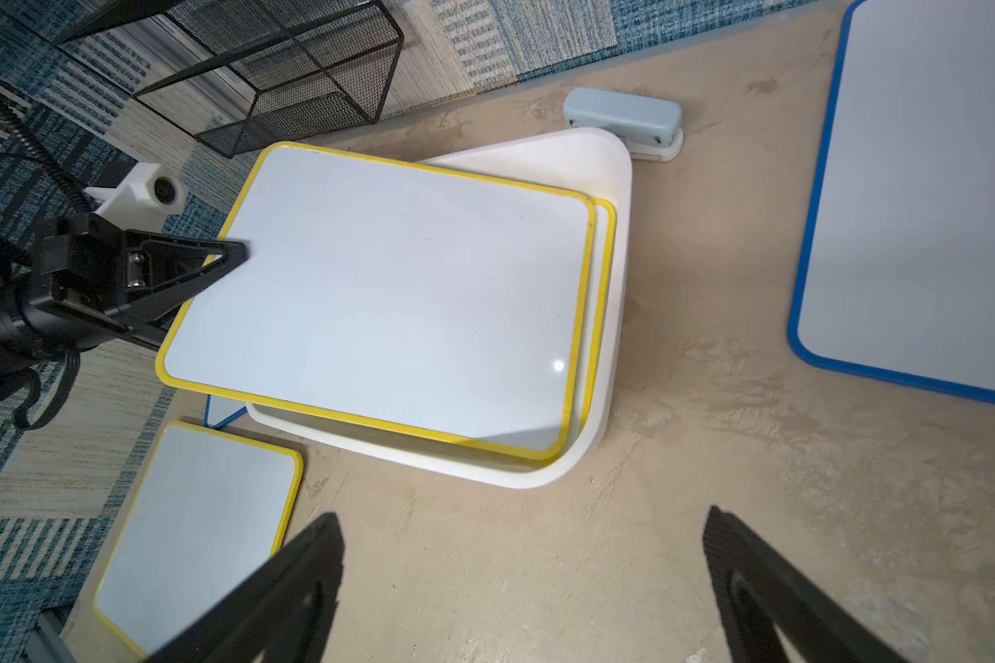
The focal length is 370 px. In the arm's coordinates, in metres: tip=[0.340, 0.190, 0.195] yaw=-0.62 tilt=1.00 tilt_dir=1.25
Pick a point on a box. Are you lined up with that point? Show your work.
Box: pixel (610, 320)
Where the gripper would land if it went straight down: (644, 534)
Offset right in the picture ≈ 0.006 m (as if seen from straight overhead; perspective puts the point's pixel left of the landing spot)
Offset up in the picture ≈ 0.110 m
Picture right, in the arm's axes = (cos(yaw), sin(yaw)) = (cos(-0.62), sin(-0.62)) = (0.814, -0.581)
Picture up, in the arm's axes = (-sin(yaw), cos(yaw)) = (0.581, 0.814)
Move = offset right × picture right + offset up × picture up = 0.006 × (0.814, -0.581) + 0.110 × (0.581, 0.814) = (0.069, 0.086) m
Target = tip + move = (0.340, 0.190) + (0.069, 0.086) = (0.409, 0.276) m
Length of the move = √(0.069² + 0.086²) = 0.110 m
Lined up (within 0.02 m)? 0.110 ≥ 0.02, so no
